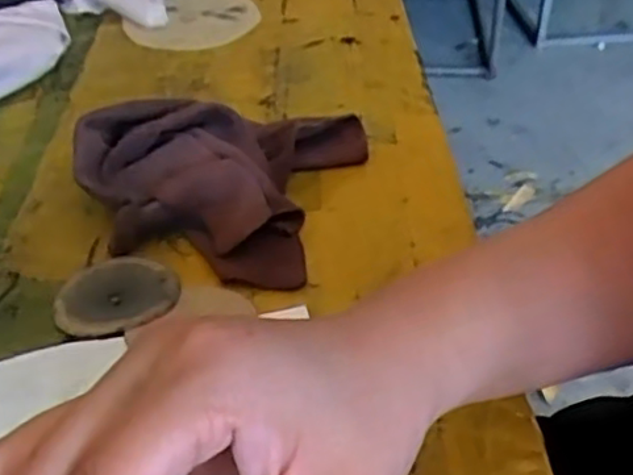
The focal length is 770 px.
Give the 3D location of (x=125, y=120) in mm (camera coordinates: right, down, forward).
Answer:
(-106, -65, 432)

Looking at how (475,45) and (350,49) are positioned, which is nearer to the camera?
(350,49)

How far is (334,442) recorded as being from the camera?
191mm

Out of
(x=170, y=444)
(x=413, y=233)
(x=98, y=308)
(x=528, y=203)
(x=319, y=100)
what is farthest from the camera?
(x=528, y=203)

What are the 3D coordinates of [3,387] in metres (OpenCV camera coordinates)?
(-0.135, 0.065, 0.331)

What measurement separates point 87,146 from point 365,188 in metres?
0.155

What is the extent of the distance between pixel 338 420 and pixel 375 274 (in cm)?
19.8

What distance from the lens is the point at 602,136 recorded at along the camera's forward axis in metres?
1.676

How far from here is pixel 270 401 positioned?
0.181 m

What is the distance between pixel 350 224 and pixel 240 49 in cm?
21.7

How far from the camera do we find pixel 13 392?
32.8 centimetres

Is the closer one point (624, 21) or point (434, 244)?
point (434, 244)

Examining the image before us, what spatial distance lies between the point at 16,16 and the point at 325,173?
270 mm

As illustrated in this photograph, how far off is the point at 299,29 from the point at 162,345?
1.435ft

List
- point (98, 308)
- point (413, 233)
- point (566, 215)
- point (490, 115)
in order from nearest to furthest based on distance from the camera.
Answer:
point (566, 215)
point (98, 308)
point (413, 233)
point (490, 115)

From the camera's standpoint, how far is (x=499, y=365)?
0.253 metres

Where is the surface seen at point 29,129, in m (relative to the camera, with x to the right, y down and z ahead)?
(-0.184, -0.069, 0.497)

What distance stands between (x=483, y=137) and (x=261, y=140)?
1297 millimetres

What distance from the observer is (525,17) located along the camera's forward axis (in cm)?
199.9

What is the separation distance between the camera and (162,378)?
18.0 cm

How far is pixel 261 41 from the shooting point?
1.892 ft

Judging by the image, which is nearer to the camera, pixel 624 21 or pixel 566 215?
pixel 566 215

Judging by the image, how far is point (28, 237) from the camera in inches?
16.33
